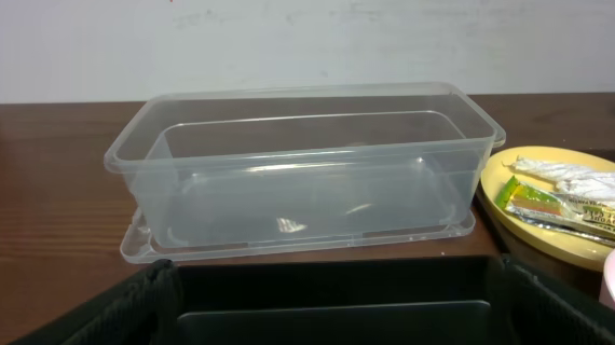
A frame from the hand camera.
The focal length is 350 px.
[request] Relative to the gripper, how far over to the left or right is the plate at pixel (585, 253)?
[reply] Maybe 8.9 inches right.
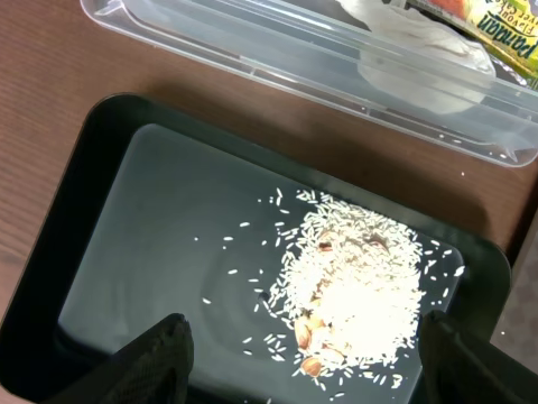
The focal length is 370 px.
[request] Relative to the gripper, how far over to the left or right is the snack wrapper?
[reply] Maybe 5.7 inches right.
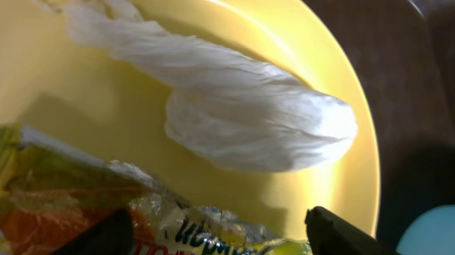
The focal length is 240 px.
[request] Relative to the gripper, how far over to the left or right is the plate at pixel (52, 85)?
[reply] Maybe 2.6 inches left.
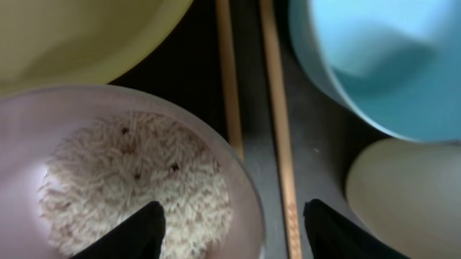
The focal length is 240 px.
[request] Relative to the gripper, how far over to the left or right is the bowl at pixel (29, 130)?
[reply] Maybe 3.2 inches left.
